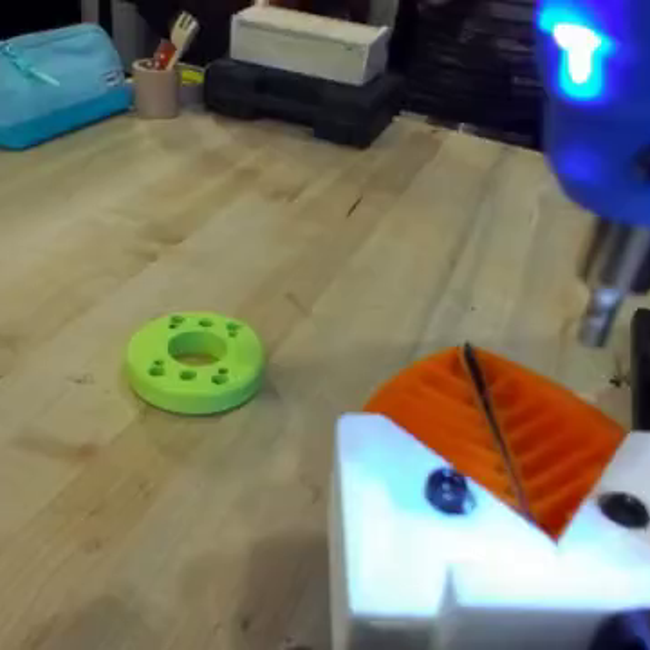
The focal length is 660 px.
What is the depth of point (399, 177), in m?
0.768
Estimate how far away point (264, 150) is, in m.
0.787
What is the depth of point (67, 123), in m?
0.748
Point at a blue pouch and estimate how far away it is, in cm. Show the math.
Position in the image: (37, 83)
Edges: (29, 35), (47, 138)
Apparent span = sqrt((47 - 29)**2 + (138 - 35)**2) = 105 px
True span ~ 10.9 cm
Depth = focal length * true span / apparent span = 660 * 10.9 / 105 = 68.5 cm
